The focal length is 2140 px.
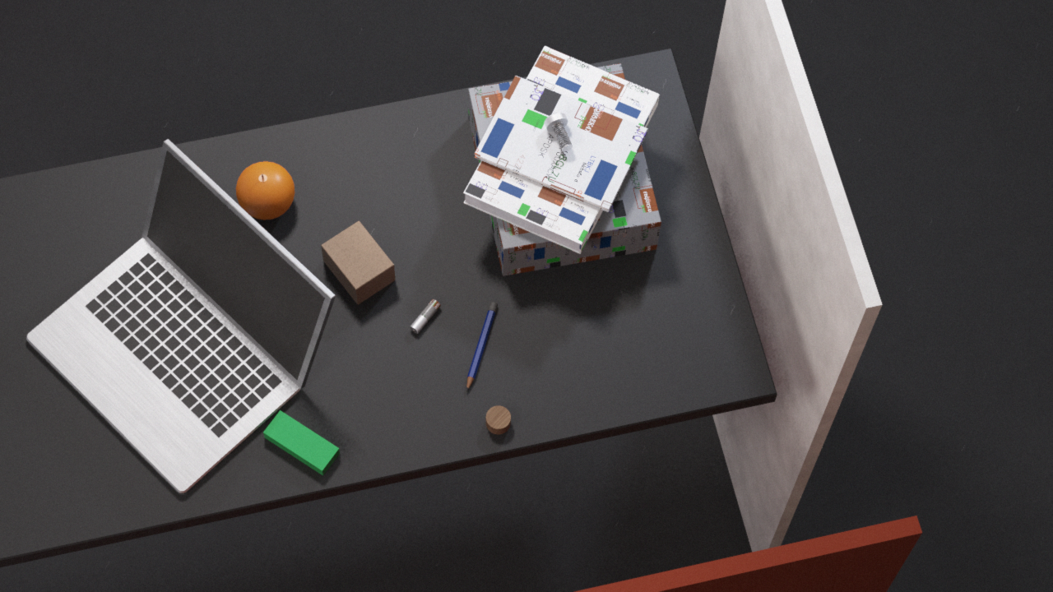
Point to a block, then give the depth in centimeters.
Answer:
(301,442), 274.8 centimeters

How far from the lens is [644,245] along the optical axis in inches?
113.15

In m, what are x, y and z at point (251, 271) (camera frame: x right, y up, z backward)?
(-0.352, 0.031, -2.736)

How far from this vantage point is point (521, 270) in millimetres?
2869

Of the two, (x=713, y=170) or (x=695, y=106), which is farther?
(x=695, y=106)

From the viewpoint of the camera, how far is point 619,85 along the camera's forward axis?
9.409 feet

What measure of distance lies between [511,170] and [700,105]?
46.82 inches

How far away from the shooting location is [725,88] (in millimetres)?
3076

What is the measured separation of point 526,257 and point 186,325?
45.8 cm

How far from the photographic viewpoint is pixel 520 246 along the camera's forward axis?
2.80 m

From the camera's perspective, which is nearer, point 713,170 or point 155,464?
point 155,464

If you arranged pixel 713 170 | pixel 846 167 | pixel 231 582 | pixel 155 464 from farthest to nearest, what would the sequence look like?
pixel 846 167
pixel 231 582
pixel 713 170
pixel 155 464

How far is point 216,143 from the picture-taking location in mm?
2947

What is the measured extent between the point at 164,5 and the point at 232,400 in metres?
1.43

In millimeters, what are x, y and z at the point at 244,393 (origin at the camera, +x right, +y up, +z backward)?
(-367, -127, -2781)

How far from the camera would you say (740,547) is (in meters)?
3.58

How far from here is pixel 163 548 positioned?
3.56 meters

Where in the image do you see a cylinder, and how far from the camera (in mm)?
[498,419], 2766 mm

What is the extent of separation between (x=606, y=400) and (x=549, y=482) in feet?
2.77
